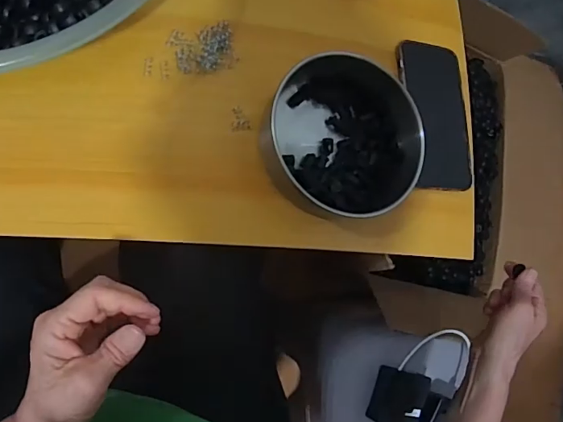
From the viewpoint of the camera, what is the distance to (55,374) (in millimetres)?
266

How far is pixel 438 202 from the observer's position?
18.04 inches

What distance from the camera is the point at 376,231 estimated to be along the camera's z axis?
43.7 centimetres

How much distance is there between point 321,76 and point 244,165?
10.9 cm

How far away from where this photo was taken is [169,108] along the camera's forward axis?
0.391 metres

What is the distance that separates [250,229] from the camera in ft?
1.301

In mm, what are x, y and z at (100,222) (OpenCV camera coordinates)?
(-137, 7, 359)

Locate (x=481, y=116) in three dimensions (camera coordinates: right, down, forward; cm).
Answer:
(37.3, -18.2, 85.9)

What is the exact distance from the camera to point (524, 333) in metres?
0.418

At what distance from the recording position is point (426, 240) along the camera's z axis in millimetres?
454

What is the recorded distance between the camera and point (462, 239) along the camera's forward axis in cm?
46.9

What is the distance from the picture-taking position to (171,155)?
15.26 inches

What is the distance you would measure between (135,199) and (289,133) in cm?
14.1

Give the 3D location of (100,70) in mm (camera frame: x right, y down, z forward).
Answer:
(-143, -119, 375)
